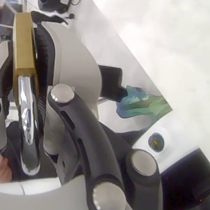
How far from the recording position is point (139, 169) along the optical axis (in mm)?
84

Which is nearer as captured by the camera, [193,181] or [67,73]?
[67,73]

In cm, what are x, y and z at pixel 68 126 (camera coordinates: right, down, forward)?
(-1.3, 0.8, 8.6)

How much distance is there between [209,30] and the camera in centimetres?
25.9

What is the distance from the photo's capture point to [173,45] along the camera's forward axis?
0.31 meters

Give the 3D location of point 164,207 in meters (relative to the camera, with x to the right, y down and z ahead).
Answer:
(0.157, 0.281, 0.789)

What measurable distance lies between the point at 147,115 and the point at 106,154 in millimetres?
1122

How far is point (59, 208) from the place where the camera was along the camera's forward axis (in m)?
0.07

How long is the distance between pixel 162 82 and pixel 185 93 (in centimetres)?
3.9

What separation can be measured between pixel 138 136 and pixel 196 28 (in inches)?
25.36

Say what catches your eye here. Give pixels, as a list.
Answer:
- shackle [29,119]

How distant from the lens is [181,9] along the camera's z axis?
28.7 centimetres

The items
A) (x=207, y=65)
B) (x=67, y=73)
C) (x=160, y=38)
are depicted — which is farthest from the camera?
(x=160, y=38)

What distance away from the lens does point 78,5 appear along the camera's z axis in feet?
8.19

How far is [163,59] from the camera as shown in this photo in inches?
12.73

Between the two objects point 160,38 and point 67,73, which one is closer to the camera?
point 67,73

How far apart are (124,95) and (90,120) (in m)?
1.14

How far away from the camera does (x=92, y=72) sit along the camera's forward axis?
0.10m
